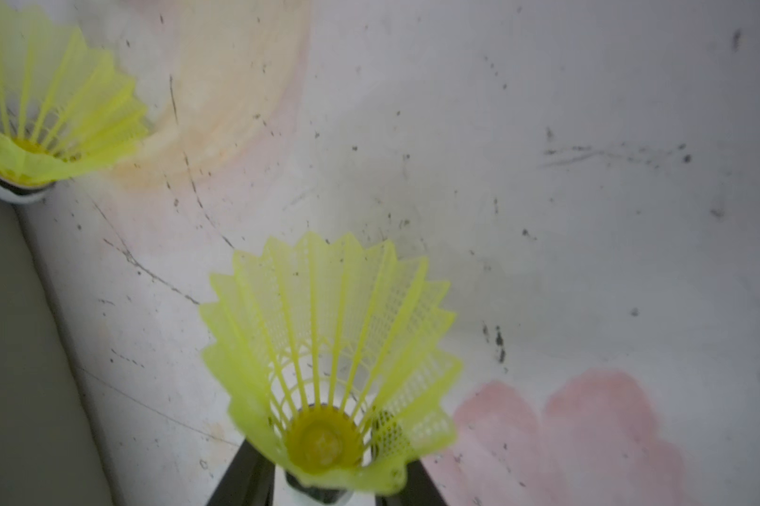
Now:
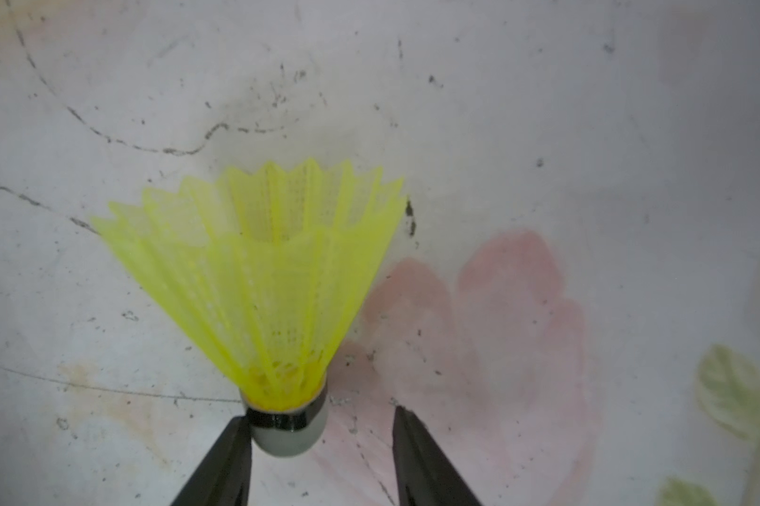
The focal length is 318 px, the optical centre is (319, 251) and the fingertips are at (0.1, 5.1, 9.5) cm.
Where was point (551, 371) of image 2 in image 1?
[643, 505]
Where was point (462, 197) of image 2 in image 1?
[551, 335]
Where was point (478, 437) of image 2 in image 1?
out of view
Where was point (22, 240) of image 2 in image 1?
[185, 327]
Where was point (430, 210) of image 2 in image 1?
[519, 342]
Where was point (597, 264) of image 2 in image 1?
[698, 413]
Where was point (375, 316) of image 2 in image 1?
[463, 425]
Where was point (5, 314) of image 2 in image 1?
[169, 378]
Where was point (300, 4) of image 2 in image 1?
[408, 167]
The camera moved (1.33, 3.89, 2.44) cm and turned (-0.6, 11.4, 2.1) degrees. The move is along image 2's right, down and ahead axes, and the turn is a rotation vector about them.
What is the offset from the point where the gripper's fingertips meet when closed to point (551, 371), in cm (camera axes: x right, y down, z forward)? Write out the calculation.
Match in image 1: (643, 505)
Lens distortion: small, but non-square pixels can throw off triangulation
Estimated depth: about 10.4 cm
Right of the camera: about 7.6 cm
Down from the camera: about 3.7 cm
Offset = (right, down, depth) - fingertips = (7.6, 3.7, 10.4) - (0.1, 5.1, 9.5) = (7.5, -1.4, 0.9) cm
Between the fingers? no
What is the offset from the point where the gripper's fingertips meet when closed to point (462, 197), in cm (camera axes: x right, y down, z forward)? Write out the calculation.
Match in image 1: (551, 335)
Lens distortion: small, but non-square pixels can throw off triangulation
Estimated depth: about 9.9 cm
Right of the camera = (x - centre x) * depth / focal length = (462 - 319) * 9.9 / 318 = 4.5 cm
Down from the camera = (y - centre y) * depth / focal length = (197 - 251) * 9.9 / 318 = -1.7 cm
Offset = (right, down, depth) - fingertips = (4.5, -1.7, 9.9) - (0.1, 5.1, 9.5) = (4.4, -6.8, 0.4) cm
Between the fingers? no
